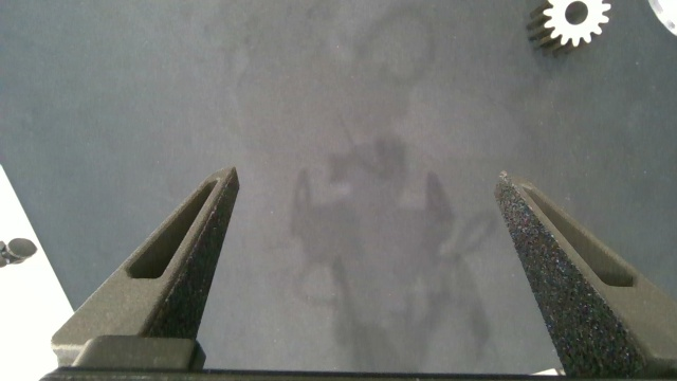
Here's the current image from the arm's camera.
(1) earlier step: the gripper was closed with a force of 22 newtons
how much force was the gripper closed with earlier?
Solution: it was closed with a force of 22 newtons.
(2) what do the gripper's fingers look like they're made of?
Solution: dark, speckled plastic
(3) How far away does the disc located at (572, 21) sit from the point where this was shot?
Solution: 0.237 metres
(4) Quick one: depth of the point at (554, 197)?
Solution: 0.270 metres
(5) How far is the point at (305, 278) from me, looking through this camera?
Solution: 0.296 metres
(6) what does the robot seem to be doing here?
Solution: probably picking up or assembling gears
(7) For the point at (221, 289) and the point at (535, 205), how much farther from the camera is the first?
Solution: 0.200 metres
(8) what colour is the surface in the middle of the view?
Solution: dark grey
